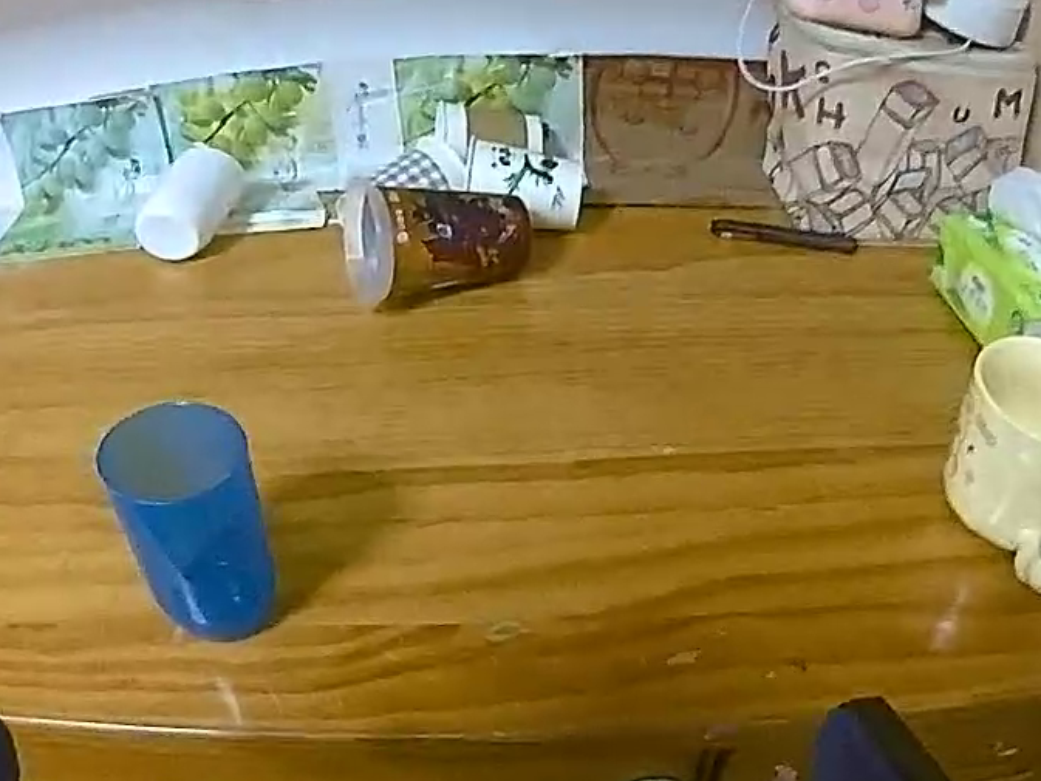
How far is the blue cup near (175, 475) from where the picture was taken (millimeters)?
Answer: about 390 millimeters
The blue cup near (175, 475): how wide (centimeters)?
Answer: about 6.1 centimeters
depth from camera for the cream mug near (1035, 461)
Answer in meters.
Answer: about 0.395 meters
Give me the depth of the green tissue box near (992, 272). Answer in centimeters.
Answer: about 53.8 centimeters
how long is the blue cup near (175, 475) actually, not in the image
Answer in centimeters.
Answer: about 11.6 centimeters
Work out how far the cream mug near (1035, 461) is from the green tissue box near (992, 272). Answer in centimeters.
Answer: about 19.9 centimeters
